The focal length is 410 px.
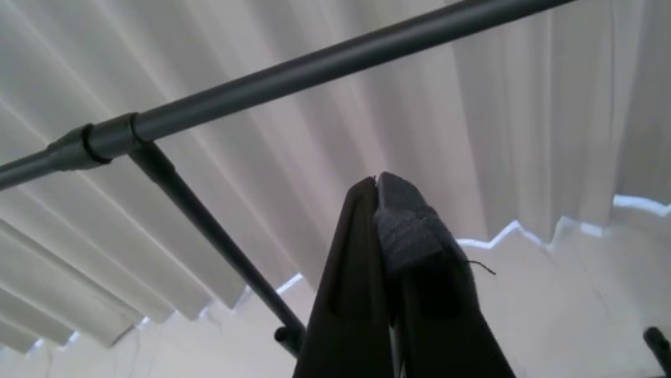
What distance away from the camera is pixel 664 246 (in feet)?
3.968

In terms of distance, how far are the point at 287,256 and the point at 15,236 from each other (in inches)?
35.70

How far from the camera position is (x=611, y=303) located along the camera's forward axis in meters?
1.154

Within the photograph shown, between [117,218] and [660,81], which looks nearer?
[660,81]

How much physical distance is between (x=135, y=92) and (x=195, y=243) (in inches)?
23.51

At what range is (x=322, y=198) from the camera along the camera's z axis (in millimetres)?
1301

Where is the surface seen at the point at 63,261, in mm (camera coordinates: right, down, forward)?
(-978, 262, 1470)

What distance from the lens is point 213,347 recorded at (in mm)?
1537

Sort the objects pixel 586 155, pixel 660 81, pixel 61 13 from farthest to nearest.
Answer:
pixel 586 155
pixel 660 81
pixel 61 13

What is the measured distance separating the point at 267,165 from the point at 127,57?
1.463ft

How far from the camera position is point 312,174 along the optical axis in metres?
1.220

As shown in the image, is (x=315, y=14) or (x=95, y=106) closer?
(x=315, y=14)

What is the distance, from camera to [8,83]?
3.276 feet

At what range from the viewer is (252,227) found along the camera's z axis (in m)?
1.384

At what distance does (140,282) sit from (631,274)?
167.3 cm

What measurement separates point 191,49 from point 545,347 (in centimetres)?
122.9

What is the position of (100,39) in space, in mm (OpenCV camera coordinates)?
(-524, -332, 926)

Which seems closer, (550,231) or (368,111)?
(368,111)

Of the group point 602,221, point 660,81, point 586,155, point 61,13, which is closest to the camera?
point 61,13

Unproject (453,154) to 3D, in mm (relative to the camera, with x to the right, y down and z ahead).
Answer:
(341, -98, 1164)

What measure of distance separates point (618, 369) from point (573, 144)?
2.020 feet

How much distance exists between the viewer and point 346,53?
0.860ft

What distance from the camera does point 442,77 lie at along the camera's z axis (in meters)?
0.999
